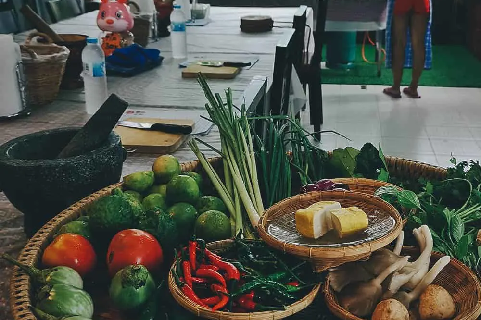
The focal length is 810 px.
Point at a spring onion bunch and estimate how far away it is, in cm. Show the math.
Position in the image: (232, 158)
Edge pixels: (204, 78), (253, 227)
Span in pixels = sqrt((253 - 204)**2 + (227 - 78)**2) = 157 px
Physical span ~ 24.7 cm
Depth = focal length * physical span / span in pixels = 810 * 24.7 / 157 = 127.4 cm
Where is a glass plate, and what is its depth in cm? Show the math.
Position in the image: (332, 238)
Edge pixels: (271, 235), (393, 226)
Span in pixels = sqrt((393 - 271)**2 + (235 - 226)**2) = 122 px
Physical span ~ 16.4 cm
Depth = focal length * physical span / span in pixels = 810 * 16.4 / 122 = 108.9 cm
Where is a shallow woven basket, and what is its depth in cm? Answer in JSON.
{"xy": [447, 280], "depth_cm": 110.1}
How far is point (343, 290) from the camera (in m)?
1.051
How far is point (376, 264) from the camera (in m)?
1.074
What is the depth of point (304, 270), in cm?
105.1
